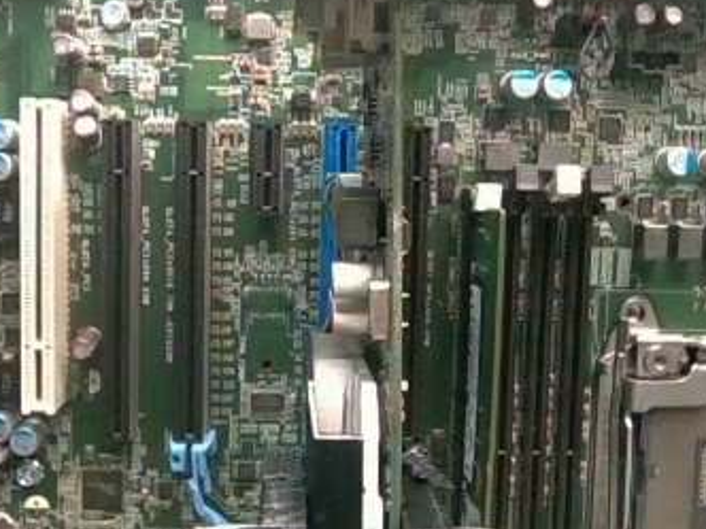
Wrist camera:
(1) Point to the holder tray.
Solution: not in the image
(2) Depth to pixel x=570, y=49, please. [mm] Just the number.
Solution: 239
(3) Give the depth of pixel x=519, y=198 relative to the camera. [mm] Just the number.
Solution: 230
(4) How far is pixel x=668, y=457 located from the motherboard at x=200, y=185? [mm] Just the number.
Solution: 158
